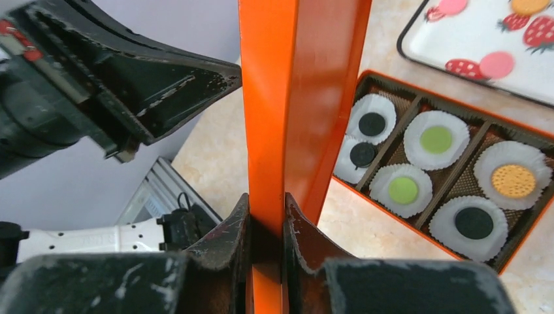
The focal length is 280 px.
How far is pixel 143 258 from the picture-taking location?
0.110 ft

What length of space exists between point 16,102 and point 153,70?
0.083 m

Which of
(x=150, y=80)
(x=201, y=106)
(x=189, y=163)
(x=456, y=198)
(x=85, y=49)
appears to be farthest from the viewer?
(x=189, y=163)

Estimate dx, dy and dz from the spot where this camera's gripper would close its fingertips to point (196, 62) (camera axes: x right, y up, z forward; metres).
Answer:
(-0.050, 0.086, 0.042)

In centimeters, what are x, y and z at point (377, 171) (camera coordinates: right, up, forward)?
(17.6, -2.2, 49.2)

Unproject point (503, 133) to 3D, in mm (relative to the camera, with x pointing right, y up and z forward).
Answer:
(332, 38, 409)

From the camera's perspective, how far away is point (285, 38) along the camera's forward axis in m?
0.074

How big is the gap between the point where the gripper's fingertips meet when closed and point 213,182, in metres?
0.554

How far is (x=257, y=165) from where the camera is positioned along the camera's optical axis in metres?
0.097

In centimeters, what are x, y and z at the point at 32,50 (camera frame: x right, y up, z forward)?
(-12.7, 5.6, 14.5)

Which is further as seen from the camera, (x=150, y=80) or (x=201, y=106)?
(x=201, y=106)

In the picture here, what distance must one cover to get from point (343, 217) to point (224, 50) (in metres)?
0.545

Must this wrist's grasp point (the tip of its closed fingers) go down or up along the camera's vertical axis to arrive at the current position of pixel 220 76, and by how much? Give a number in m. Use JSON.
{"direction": "up", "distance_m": 0.079}

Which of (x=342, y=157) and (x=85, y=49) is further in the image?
(x=342, y=157)

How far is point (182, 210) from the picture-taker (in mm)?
557

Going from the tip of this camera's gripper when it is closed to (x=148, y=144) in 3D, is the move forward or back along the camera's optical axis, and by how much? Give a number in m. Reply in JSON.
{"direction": "forward", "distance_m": 0.054}

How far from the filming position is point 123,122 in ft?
0.615

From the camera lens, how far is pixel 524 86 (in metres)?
0.428

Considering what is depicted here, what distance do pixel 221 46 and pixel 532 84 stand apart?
660 millimetres

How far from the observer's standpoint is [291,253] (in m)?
0.074

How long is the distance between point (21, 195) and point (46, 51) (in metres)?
0.639

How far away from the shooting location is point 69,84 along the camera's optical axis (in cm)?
15.8

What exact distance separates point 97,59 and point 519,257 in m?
0.527

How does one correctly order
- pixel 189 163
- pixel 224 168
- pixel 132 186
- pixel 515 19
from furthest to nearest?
pixel 132 186 → pixel 189 163 → pixel 224 168 → pixel 515 19

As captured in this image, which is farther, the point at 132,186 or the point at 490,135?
the point at 132,186

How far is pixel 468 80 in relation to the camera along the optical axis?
467mm

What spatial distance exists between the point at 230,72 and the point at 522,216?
431 mm
